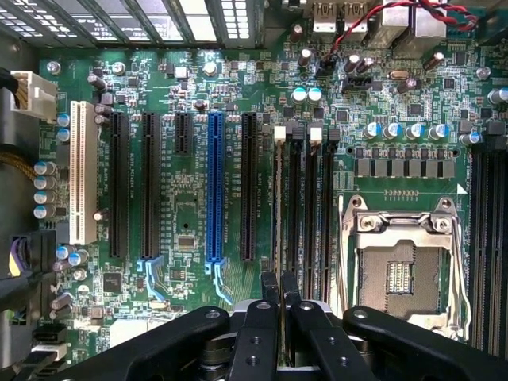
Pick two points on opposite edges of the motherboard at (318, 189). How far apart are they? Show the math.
True size ≈ 26.8 cm
Opposite edges: (38, 206), (470, 181)
Apparent size = √((470 − 38)² + (206 − 181)²) = 433 px
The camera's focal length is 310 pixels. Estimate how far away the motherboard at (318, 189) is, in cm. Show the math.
Distance from the camera = focal length × true size / apparent size = 310 × 26.8 / 433 = 19.2 cm
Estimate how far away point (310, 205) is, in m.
0.192
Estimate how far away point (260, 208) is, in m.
0.196
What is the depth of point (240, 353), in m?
0.079
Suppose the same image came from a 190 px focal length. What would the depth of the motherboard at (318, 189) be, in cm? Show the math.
Distance from the camera = focal length × true size / apparent size = 190 × 26.8 / 433 = 11.8 cm
